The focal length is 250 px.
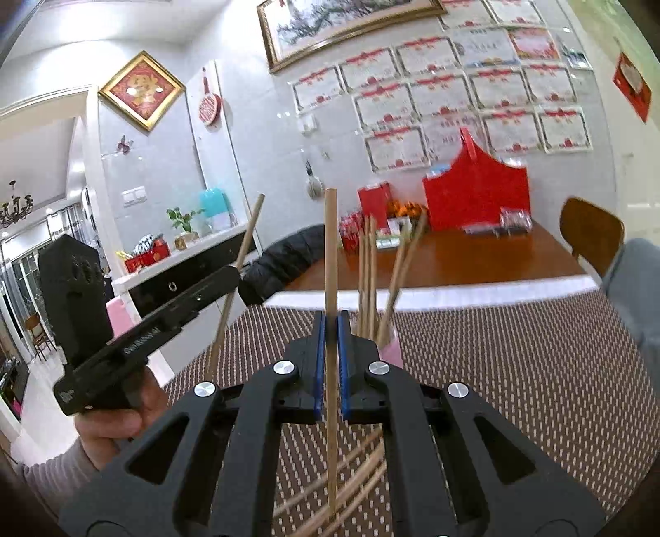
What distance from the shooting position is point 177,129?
1.376 metres

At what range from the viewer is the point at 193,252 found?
1.185 metres

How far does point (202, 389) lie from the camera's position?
0.211 ft

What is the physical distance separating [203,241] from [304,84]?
97.7cm

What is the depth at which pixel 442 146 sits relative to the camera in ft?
3.087

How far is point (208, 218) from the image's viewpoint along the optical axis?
1.463 meters

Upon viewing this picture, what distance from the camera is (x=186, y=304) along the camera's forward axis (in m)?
0.139

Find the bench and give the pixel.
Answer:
(536,372)

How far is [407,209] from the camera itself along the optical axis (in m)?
1.003

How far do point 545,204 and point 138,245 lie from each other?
193.7cm

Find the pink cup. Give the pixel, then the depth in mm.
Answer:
[392,349], 244 mm

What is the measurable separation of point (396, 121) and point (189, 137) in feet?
4.586

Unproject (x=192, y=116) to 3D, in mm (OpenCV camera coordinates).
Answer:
(-987, -985, 1430)

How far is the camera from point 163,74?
117.2 cm

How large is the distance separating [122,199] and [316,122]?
117.0 centimetres

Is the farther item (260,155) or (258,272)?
(260,155)

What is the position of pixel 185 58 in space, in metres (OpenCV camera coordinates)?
(-1.156, -1.552, 1.312)

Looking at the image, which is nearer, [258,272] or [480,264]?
[480,264]
